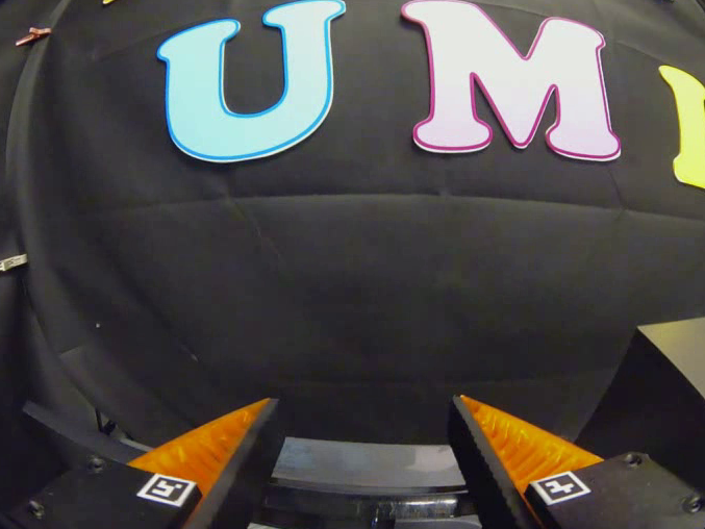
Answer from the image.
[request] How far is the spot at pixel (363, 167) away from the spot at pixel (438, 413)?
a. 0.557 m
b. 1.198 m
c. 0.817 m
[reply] a
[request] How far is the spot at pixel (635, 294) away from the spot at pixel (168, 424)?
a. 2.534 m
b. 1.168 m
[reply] b
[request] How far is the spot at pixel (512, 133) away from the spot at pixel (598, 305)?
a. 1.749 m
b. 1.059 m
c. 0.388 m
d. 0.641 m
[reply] c
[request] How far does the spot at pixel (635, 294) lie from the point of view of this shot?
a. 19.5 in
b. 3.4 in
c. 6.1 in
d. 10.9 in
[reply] a
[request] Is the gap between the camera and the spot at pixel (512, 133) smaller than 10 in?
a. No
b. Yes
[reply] a
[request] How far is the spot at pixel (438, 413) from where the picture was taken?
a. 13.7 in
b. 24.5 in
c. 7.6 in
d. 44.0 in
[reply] b
